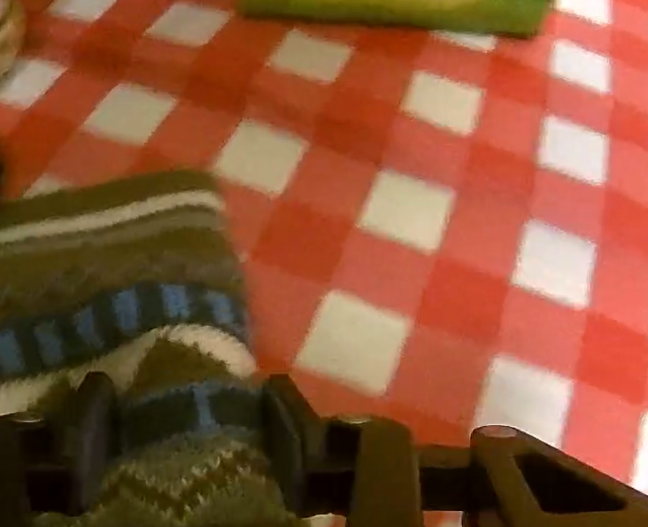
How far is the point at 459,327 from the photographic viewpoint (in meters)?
0.201

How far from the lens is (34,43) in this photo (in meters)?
0.255

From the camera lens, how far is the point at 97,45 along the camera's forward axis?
0.833 ft

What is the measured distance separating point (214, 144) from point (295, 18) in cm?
7.7

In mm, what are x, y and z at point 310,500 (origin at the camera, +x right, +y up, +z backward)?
(-1, -34, -91)

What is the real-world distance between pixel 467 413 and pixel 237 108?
137 millimetres

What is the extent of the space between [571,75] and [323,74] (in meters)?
0.111

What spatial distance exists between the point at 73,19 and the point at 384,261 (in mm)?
173

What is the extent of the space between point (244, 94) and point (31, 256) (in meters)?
0.116

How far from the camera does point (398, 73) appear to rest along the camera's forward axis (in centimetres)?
25.8

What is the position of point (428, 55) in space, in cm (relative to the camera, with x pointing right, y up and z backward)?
(4.6, 8.5, -26.5)

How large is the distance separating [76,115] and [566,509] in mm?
219

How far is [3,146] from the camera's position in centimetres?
22.5

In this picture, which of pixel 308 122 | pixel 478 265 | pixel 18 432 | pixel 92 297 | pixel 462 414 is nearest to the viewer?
pixel 18 432

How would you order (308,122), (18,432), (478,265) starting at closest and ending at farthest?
(18,432), (478,265), (308,122)

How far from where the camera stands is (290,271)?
0.680 ft

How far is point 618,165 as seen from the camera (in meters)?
0.243

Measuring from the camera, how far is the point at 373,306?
7.98 inches

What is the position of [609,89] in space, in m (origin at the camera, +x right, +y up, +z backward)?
(0.129, 0.073, -0.266)

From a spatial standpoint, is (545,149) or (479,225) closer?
(479,225)

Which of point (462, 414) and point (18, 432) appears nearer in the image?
point (18, 432)

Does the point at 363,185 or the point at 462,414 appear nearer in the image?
the point at 462,414

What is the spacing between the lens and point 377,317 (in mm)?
201
